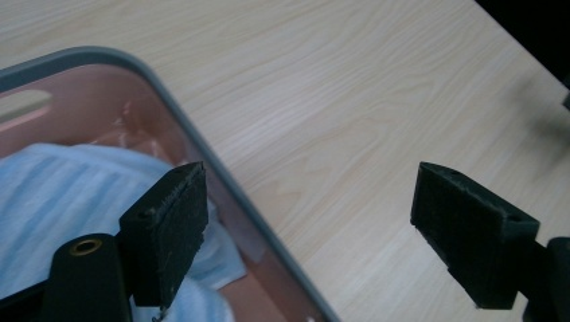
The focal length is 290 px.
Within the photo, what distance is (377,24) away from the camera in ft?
1.311

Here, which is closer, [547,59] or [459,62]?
[459,62]

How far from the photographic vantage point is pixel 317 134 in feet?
0.990

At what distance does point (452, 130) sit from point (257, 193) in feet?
0.839

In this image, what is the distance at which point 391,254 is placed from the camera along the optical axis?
0.890 feet

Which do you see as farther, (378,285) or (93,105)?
(378,285)

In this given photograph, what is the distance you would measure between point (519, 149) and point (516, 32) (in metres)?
0.274

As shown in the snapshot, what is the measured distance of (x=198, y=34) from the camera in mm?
314

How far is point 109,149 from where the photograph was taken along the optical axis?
0.665 feet

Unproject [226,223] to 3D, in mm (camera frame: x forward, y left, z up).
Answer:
(216, 43, -46)

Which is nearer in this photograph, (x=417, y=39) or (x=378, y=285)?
(x=378, y=285)

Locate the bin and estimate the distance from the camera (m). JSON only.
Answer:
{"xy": [180, 120], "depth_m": 0.183}

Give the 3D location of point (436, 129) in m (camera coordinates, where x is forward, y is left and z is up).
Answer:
(0.348, -0.181, 0.038)

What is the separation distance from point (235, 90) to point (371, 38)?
0.680 ft

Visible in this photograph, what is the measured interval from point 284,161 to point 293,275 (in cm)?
13.2

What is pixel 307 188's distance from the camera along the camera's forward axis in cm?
27.6

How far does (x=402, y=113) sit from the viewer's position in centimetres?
34.5

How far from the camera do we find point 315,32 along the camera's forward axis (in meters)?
0.362
